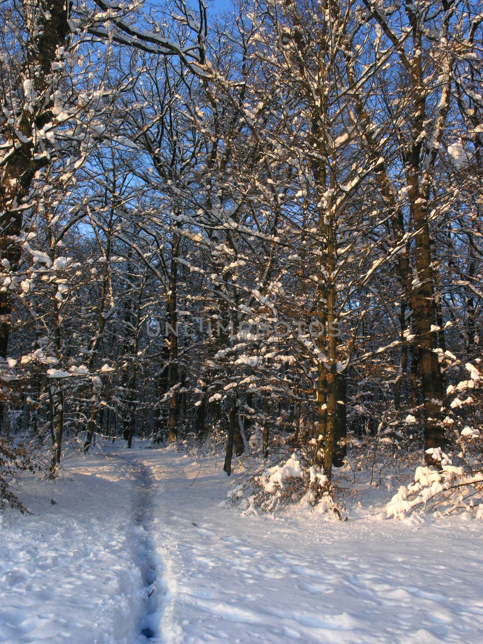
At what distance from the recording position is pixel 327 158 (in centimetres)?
689

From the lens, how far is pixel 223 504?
7.45 meters

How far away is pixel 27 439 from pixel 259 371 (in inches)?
304

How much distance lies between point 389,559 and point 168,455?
38.7 feet

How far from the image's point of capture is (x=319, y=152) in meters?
7.27

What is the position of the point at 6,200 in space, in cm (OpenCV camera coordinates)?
(-314, -162, 559)

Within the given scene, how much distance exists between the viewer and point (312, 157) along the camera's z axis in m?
7.16

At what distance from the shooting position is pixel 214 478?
10.3 m

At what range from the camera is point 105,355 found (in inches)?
876

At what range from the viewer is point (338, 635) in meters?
2.64

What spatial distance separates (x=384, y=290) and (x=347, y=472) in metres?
4.78

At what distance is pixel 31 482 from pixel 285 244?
596 centimetres

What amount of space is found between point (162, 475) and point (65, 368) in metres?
5.12

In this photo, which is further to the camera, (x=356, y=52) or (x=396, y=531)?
(x=356, y=52)

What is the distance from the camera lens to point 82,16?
8.19 meters

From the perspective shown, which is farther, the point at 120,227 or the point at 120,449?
the point at 120,449

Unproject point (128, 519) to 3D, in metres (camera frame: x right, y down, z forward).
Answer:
(-1.66, 2.90, 6.09)

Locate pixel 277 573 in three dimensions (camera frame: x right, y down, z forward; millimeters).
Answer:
(345, 2396, 3944)

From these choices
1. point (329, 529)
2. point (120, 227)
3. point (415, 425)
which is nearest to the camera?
point (329, 529)

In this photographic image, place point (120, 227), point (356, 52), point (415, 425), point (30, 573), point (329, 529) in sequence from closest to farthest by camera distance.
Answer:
point (30, 573) → point (329, 529) → point (356, 52) → point (415, 425) → point (120, 227)

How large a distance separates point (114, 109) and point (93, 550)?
6.40 m

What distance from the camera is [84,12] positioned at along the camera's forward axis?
795 centimetres

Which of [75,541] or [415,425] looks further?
[415,425]
